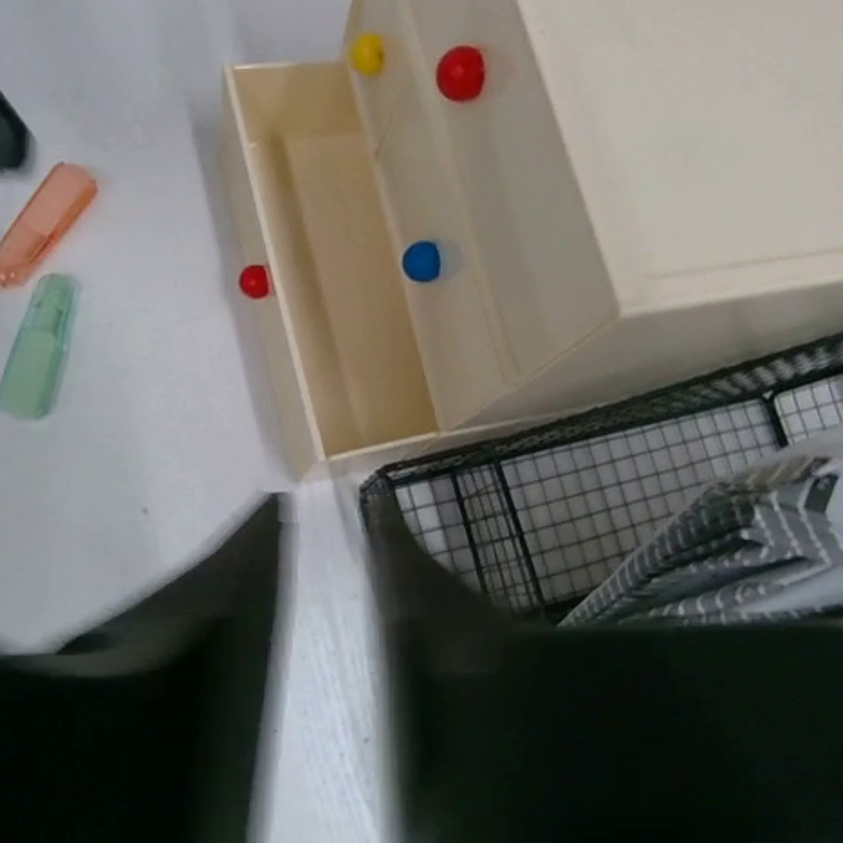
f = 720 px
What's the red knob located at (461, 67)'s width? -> Approximately 1.7 cm.
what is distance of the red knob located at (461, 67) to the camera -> Approximately 25.1 cm.
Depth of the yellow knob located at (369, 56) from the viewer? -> Approximately 34.5 cm.
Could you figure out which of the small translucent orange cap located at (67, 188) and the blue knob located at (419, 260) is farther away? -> The small translucent orange cap.
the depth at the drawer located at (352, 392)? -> Approximately 43.0 cm.
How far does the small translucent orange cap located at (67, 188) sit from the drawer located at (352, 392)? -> Approximately 20.5 cm.
